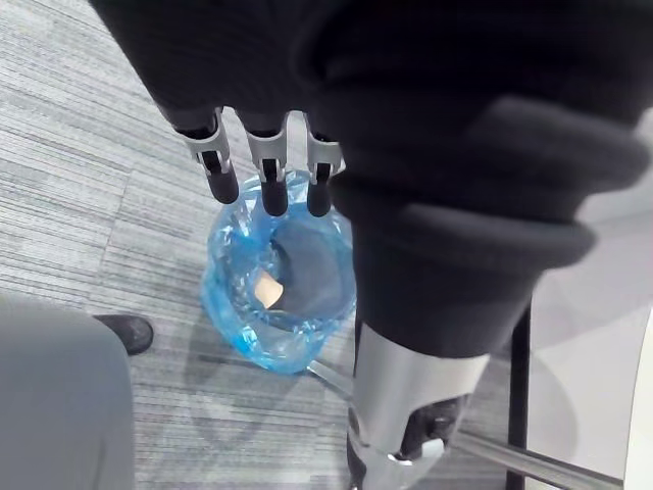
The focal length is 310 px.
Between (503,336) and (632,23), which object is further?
(503,336)

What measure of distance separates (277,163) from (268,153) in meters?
0.011

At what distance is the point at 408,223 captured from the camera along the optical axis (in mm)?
53

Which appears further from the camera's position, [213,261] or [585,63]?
[213,261]

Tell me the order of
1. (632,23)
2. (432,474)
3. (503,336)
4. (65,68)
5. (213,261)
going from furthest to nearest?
(432,474) > (65,68) > (213,261) > (503,336) > (632,23)

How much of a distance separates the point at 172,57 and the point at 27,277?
59.1 centimetres

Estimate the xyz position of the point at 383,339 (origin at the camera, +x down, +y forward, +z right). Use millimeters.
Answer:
(18, 66, 10)

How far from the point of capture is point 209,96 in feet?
0.266

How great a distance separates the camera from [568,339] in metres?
0.881

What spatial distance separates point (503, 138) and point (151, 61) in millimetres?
78

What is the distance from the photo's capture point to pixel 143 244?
542mm

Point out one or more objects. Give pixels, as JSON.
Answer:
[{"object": "blue-lined small bin", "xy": [225, 296]}]

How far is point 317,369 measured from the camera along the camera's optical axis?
664mm

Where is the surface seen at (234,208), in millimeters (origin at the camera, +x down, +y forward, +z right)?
(-59, 397, -129)

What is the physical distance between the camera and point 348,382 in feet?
2.267

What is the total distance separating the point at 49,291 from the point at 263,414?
413 millimetres

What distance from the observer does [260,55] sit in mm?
63

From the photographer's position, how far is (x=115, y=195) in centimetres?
53.3
